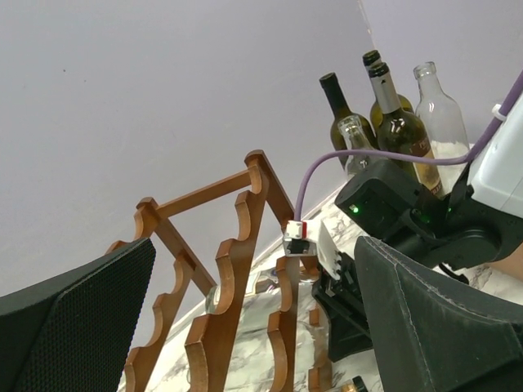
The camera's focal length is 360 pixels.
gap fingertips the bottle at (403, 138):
442 mm
